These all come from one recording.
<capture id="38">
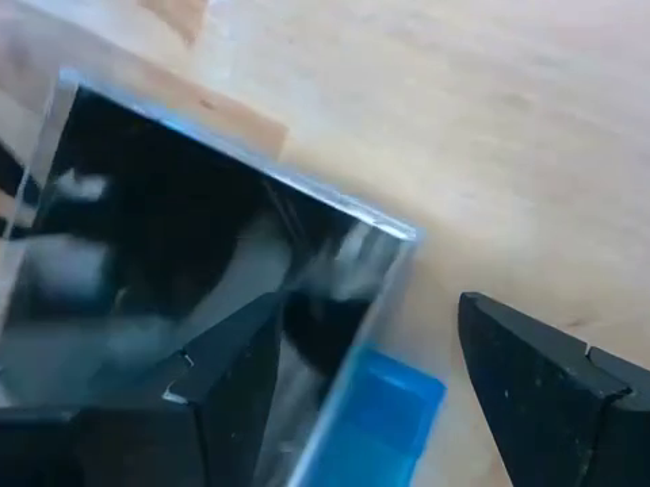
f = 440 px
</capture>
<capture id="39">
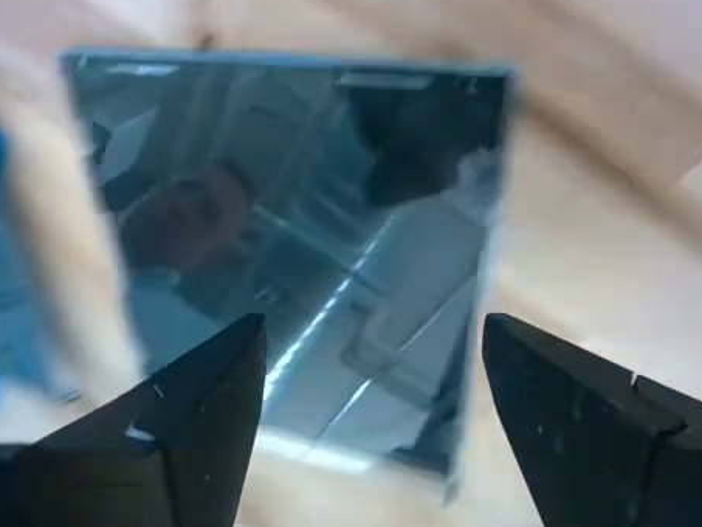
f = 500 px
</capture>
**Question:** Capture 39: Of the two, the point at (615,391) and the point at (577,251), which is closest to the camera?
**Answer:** Looks like the point at (615,391).

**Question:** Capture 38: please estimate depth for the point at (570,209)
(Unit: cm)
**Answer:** Approximately 9.7 cm.

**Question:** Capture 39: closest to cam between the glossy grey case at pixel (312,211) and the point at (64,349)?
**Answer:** That would be the glossy grey case at pixel (312,211).

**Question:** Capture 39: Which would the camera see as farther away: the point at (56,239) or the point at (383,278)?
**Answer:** The point at (56,239) is further.

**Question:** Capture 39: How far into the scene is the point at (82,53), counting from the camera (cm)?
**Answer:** 13.7 cm or so.

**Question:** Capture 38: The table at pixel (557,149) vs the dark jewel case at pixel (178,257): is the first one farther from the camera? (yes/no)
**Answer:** no

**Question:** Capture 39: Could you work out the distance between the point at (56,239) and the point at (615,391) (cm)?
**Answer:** About 17.8 cm apart.

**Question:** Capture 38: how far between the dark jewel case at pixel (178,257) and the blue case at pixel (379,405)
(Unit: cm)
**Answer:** Just about 7.6 cm.

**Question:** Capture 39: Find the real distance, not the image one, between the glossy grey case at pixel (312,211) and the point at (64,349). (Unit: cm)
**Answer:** Somewhere around 14.0 cm.

